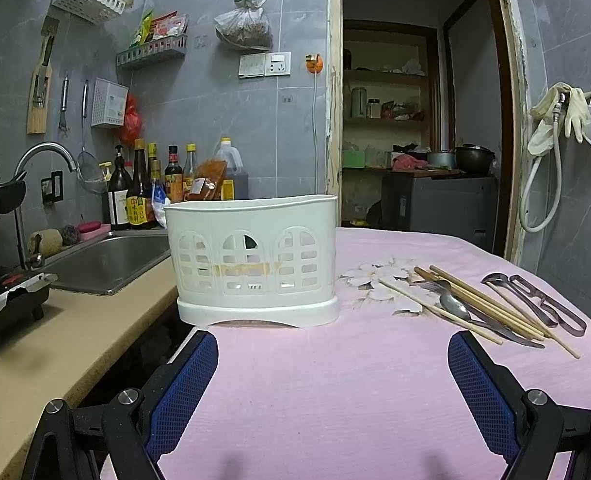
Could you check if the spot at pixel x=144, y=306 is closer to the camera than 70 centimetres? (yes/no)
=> Yes.
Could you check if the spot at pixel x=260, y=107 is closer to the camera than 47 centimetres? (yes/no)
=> No.
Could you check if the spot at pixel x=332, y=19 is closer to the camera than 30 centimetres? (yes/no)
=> No.
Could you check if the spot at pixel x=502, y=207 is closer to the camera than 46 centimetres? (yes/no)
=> No.
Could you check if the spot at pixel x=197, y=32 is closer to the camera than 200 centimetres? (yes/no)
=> Yes.
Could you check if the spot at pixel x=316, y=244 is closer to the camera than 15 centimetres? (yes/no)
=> No.
